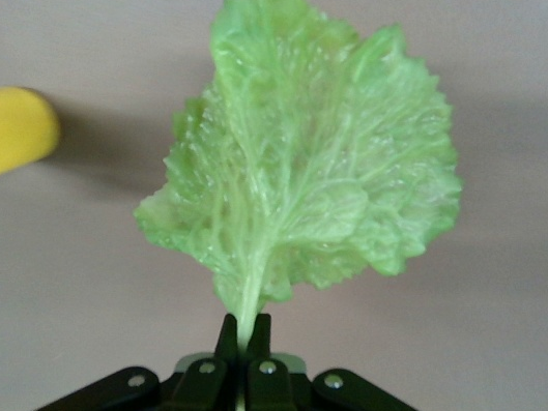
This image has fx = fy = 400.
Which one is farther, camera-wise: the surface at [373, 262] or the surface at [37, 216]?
The surface at [37, 216].
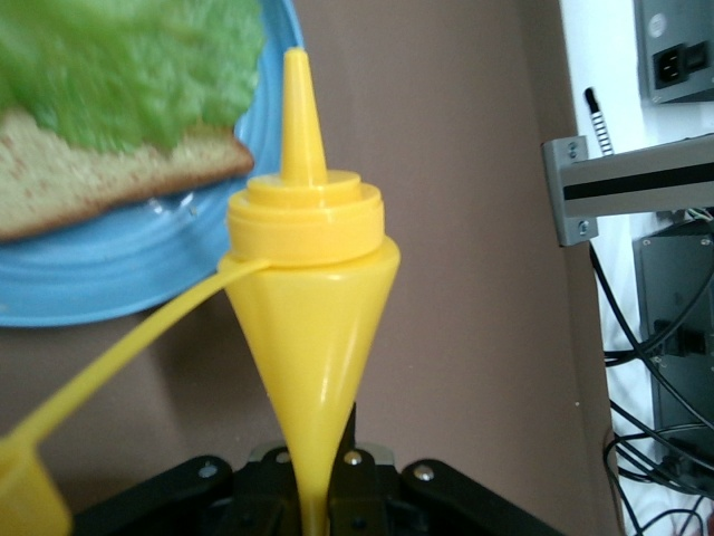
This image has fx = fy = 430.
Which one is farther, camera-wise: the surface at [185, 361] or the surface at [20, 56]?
The surface at [185, 361].
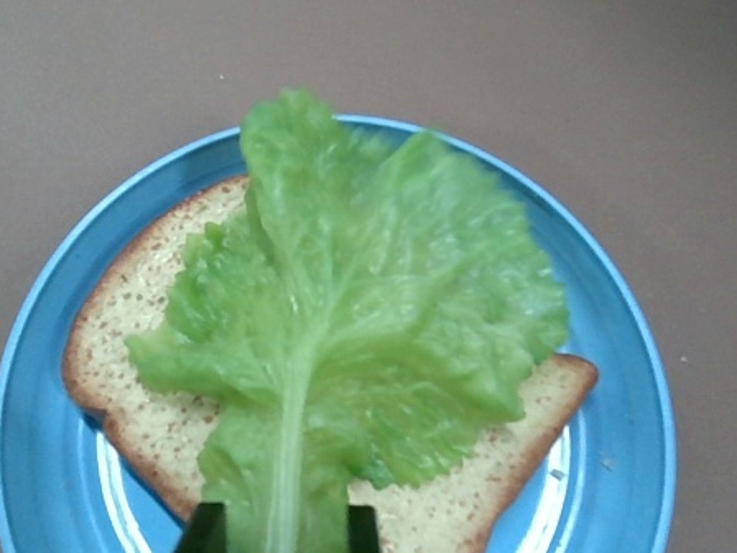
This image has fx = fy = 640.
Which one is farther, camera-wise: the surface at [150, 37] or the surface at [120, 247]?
The surface at [150, 37].
